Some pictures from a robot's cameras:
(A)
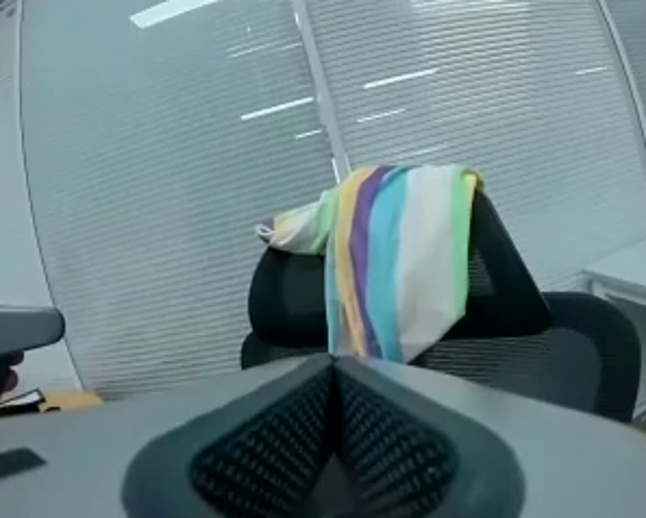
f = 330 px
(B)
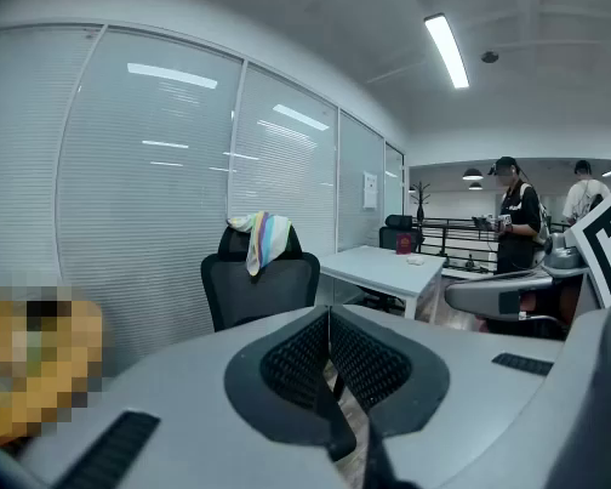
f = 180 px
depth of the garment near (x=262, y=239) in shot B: 28.6 in
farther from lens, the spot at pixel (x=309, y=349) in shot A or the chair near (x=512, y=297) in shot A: the spot at pixel (x=309, y=349) in shot A
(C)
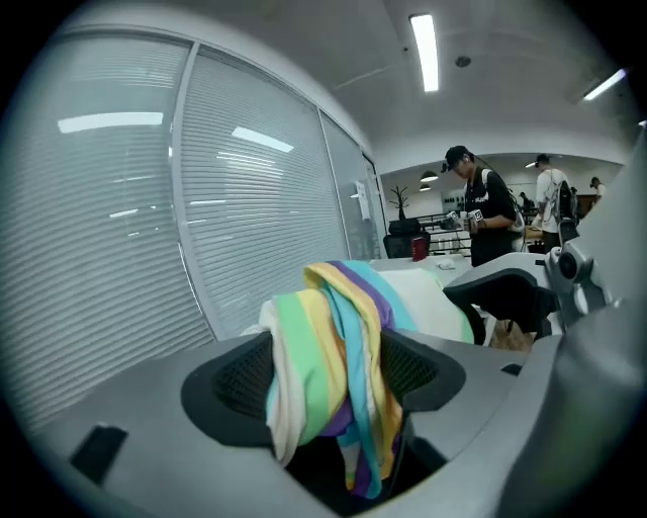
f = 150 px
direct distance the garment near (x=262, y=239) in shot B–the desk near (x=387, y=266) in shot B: 41.9 in
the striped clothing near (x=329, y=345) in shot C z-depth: 3.3 in
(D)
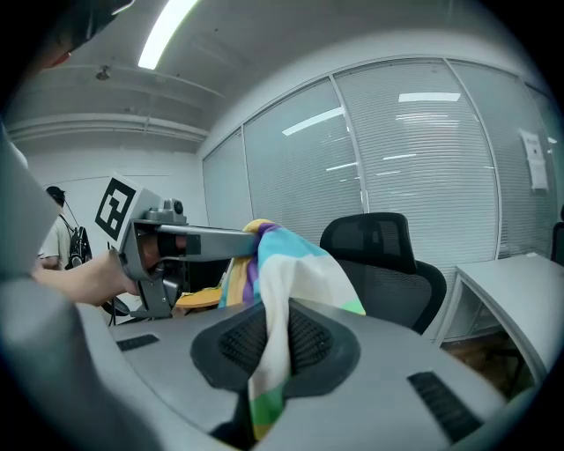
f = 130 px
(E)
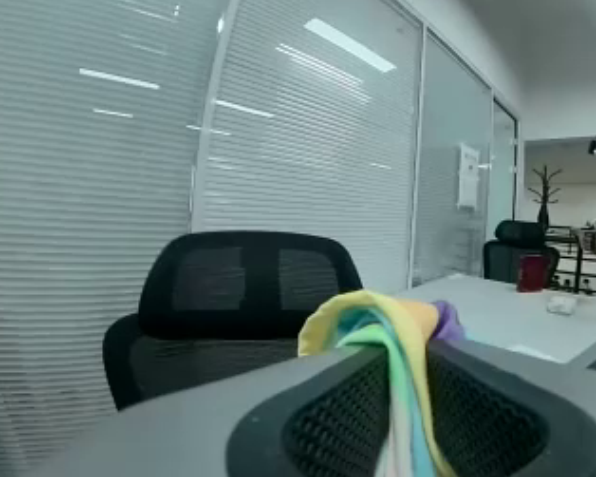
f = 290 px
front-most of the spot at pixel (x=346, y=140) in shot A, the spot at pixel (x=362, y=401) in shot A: the spot at pixel (x=362, y=401) in shot A
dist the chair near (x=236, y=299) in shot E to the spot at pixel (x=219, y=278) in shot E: 1.6 in
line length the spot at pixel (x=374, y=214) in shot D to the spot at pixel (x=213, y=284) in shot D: 18.2 in
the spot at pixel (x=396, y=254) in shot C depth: 61.3 in
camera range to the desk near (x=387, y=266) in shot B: 54.2 in
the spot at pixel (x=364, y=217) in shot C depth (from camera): 65.8 in
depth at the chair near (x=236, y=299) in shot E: 18.7 in
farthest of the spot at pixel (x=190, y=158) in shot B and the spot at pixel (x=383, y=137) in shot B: the spot at pixel (x=383, y=137) in shot B
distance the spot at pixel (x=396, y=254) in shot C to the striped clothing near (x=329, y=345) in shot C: 65.9 in
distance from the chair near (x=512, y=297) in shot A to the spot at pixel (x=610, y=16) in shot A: 47.9 in
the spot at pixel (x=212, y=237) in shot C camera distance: 17.6 in
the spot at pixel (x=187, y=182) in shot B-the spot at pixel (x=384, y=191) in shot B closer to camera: the spot at pixel (x=187, y=182) in shot B
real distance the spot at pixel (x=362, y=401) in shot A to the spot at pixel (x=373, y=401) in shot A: 0.3 in
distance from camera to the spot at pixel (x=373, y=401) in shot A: 3.9 in
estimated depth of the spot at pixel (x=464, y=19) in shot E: 57.8 in
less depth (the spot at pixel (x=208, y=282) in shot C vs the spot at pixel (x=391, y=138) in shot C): the spot at pixel (x=208, y=282) in shot C
